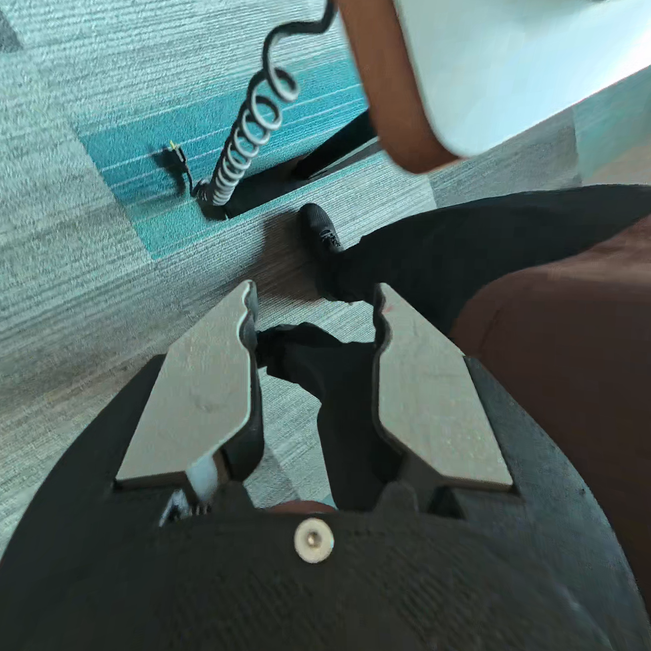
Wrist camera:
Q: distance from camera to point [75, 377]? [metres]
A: Point [75, 377] sits about 0.739 m away.
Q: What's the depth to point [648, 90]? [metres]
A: About 1.712 m.
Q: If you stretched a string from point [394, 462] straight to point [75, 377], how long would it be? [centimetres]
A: Close to 90.0 cm.
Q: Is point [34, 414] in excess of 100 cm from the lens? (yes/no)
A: no
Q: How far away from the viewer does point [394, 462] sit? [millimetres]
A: The camera is 71 mm from point [394, 462].
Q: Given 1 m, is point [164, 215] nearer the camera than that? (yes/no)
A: yes
